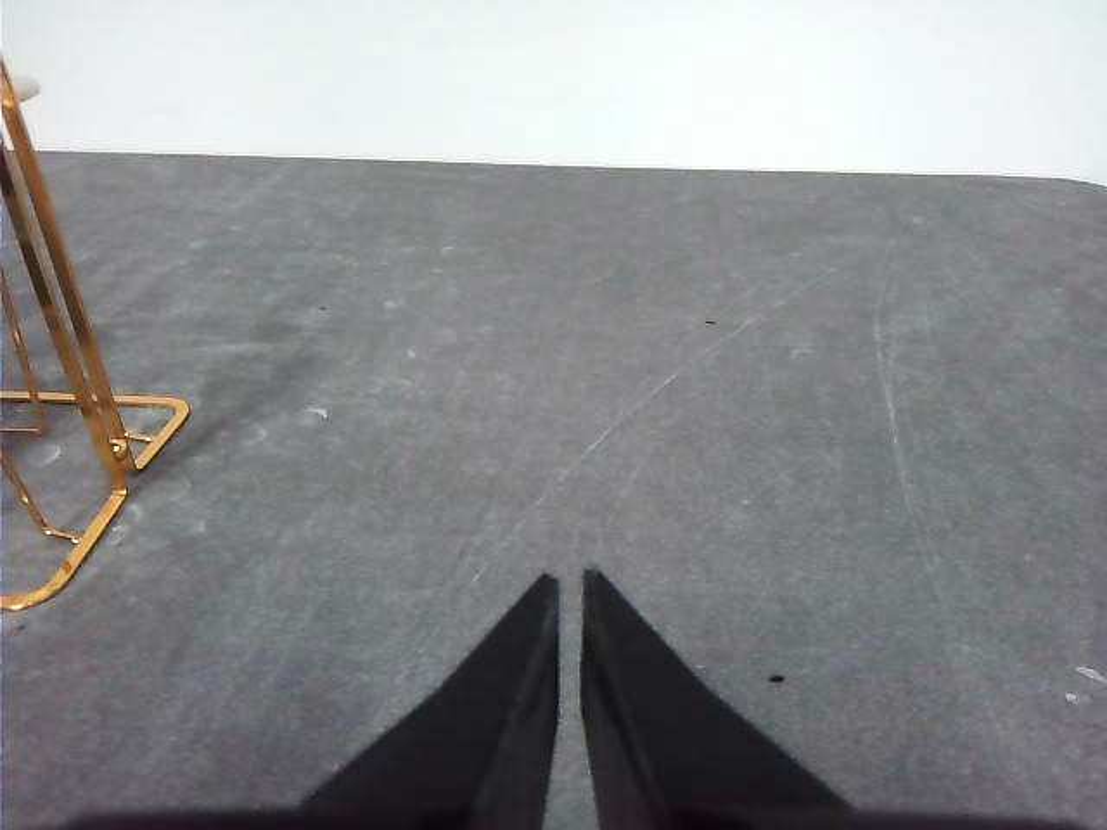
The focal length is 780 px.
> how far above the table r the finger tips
The drop is 4.6 inches.
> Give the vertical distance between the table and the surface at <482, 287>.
It's 0.0 inches up.
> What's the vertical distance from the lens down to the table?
It's 8.3 inches up.
